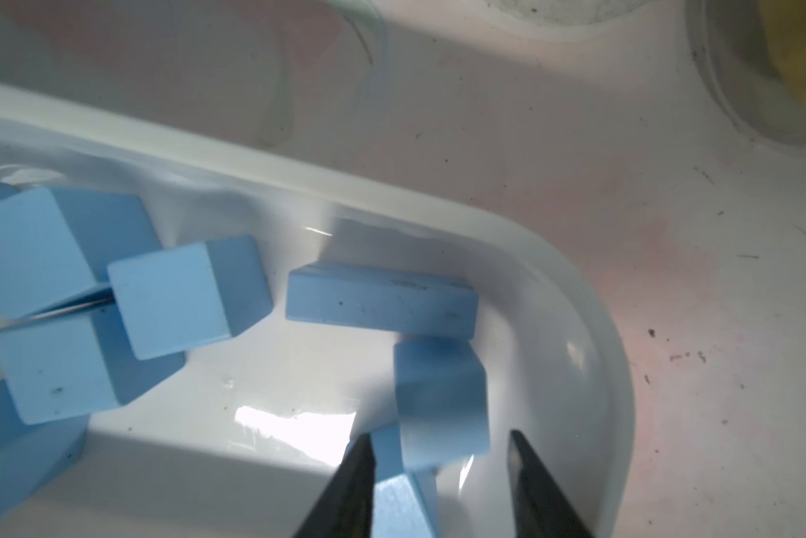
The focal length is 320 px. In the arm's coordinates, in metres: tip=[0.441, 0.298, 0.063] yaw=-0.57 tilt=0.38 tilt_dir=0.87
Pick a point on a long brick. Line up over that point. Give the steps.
Long brick: at (382, 300)
Where the gripper would land: (433, 422)
Gap right in the picture ~ -0.016 m
Gap up in the picture ~ 0.038 m
Picture right, in the arm's axes = (cos(yaw), sin(yaw)) = (cos(-0.57), sin(-0.57)) = (0.842, -0.540)
Picture up, in the arm's axes = (-sin(yaw), cos(yaw)) = (0.540, 0.842)
Move = gap right * picture right + gap up * picture up = -0.016 * (0.842, -0.540) + 0.038 * (0.540, 0.842) = (0.007, 0.041) m
New position = tip + move = (0.441, 0.298) + (0.007, 0.041) = (0.448, 0.339) m
Distance to move = sqrt(0.007**2 + 0.041**2) = 0.042 m
Lined up to begin with (within 0.02 m)? 0.042 >= 0.02, so no
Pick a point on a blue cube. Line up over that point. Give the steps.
Blue cube: at (401, 503)
Where the gripper would land: (433, 422)
Gap right in the picture ~ -0.011 m
Gap up in the picture ~ -0.027 m
Picture right, in the arm's axes = (cos(yaw), sin(yaw)) = (cos(-0.57), sin(-0.57)) = (0.842, -0.540)
Picture up, in the arm's axes = (-sin(yaw), cos(yaw)) = (0.540, 0.842)
Move = gap right * picture right + gap up * picture up = -0.011 * (0.842, -0.540) + (-0.027) * (0.540, 0.842) = (-0.024, -0.017) m
New position = tip + move = (0.441, 0.298) + (-0.024, -0.017) = (0.417, 0.281) m
Distance to move = sqrt((-0.024)**2 + (-0.017)**2) = 0.029 m
Lined up to begin with (within 0.02 m)? 0.029 >= 0.02, so no
